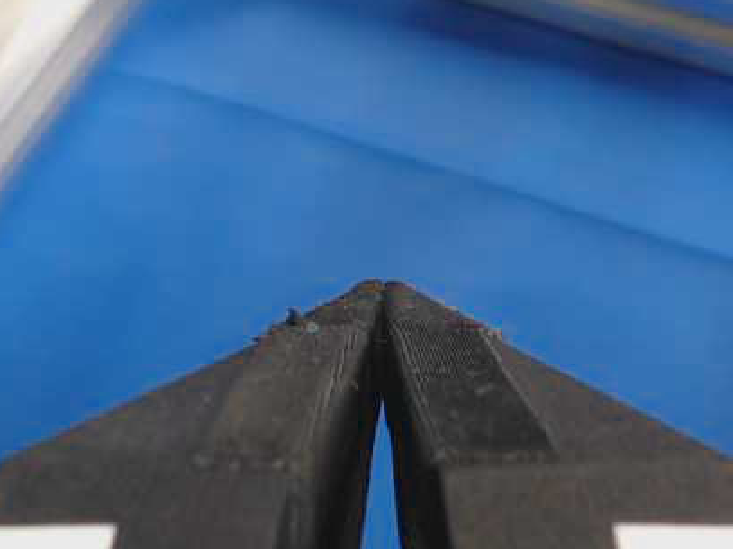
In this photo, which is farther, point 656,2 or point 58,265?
point 656,2

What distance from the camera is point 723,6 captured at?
0.30m

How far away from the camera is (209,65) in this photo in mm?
300

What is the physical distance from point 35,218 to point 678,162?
0.16 m

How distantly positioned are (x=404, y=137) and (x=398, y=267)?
41 millimetres

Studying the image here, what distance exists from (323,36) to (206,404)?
236mm

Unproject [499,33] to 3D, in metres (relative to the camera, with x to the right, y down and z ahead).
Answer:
(0.037, -0.067, 0.317)

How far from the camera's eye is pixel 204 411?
85 mm

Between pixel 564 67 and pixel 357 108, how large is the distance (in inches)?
2.35

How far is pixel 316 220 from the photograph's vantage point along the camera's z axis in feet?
0.89

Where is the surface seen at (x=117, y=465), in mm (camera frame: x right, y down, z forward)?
(-16, 12, 72)

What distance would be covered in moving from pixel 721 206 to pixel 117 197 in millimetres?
148

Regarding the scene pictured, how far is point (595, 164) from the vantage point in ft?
0.95

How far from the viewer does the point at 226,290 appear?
10.20 inches

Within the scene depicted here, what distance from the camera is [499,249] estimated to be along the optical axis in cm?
27.1

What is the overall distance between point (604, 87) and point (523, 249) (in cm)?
6.3

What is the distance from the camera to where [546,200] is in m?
0.28

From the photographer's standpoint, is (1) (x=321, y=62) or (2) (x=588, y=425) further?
(1) (x=321, y=62)

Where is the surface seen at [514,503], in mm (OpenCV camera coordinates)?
(9, 14, 68)

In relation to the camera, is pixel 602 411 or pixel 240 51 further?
pixel 240 51

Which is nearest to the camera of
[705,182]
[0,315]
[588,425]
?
[588,425]

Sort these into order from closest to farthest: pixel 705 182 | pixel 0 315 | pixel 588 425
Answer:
1. pixel 588 425
2. pixel 0 315
3. pixel 705 182

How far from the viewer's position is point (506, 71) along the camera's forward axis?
12.13 inches
